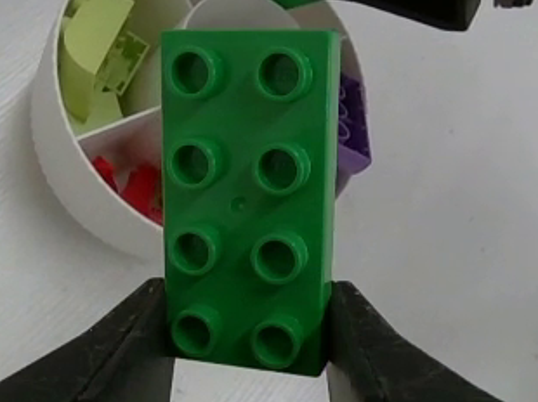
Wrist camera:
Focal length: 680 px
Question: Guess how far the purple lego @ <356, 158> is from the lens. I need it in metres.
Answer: 0.295 m

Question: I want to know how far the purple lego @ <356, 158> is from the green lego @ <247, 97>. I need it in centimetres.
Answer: 17.7 cm

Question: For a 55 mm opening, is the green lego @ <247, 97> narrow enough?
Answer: yep

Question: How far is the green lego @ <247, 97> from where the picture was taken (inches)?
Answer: 4.8 in

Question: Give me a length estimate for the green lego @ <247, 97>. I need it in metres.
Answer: 0.062 m

